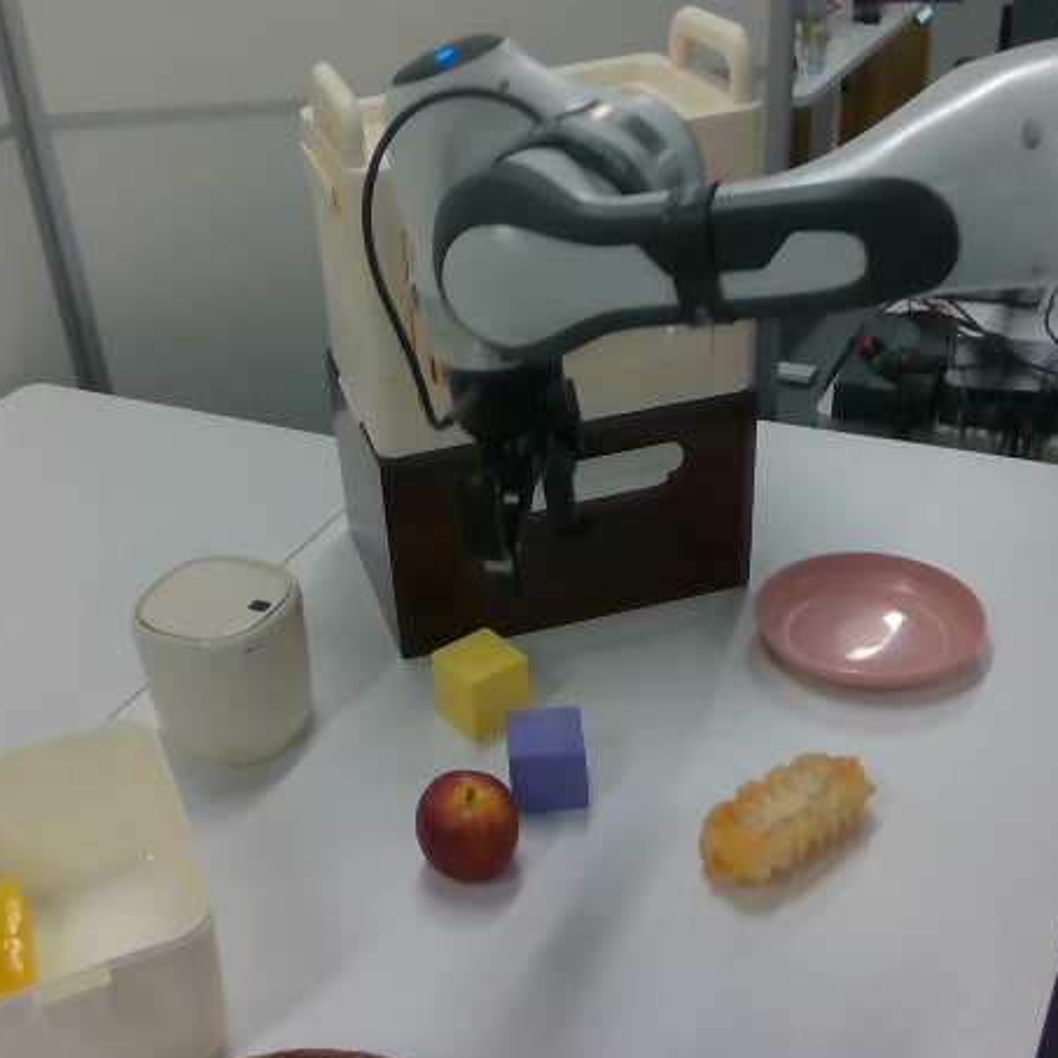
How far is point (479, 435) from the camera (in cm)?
90.8
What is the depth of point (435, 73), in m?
0.787
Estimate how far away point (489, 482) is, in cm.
89.0
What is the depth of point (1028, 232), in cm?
62.7
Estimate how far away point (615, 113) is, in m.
0.762
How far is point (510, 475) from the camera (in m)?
0.916
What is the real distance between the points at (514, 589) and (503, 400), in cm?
13.6
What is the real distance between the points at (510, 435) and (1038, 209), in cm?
36.1
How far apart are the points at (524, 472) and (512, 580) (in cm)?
7.3
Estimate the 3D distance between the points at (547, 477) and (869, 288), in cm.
38.8
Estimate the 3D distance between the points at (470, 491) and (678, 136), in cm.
25.0
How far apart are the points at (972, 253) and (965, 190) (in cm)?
3.0
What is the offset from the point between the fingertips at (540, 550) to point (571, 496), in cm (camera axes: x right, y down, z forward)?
2.3, -3.8, 1.5
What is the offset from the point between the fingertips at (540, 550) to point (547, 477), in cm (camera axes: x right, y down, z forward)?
0.6, -5.2, 1.4
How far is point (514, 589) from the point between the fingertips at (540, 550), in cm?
5.7
